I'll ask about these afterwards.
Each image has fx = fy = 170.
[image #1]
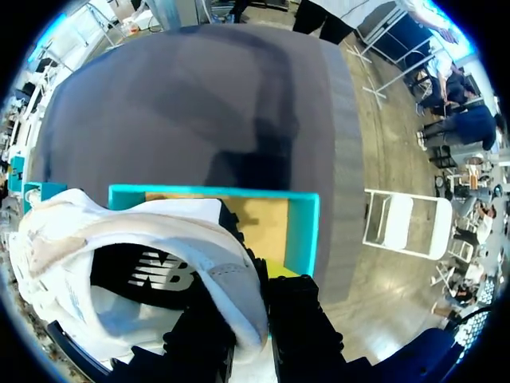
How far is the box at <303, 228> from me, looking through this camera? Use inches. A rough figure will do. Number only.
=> 12
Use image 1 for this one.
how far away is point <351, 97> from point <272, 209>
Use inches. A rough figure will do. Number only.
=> 18
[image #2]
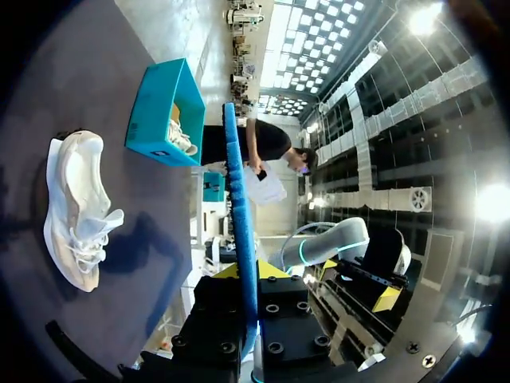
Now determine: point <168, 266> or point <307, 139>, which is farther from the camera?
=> point <307, 139>
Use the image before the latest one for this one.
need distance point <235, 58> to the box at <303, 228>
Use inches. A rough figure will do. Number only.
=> 20
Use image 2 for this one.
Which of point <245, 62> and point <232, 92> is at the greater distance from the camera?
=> point <232, 92>
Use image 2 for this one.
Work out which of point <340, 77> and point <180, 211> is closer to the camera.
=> point <180, 211>
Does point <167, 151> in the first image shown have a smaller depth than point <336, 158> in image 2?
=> yes
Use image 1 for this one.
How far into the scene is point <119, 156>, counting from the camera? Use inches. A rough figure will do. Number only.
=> 14
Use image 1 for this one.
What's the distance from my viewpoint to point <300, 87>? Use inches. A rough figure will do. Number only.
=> 16
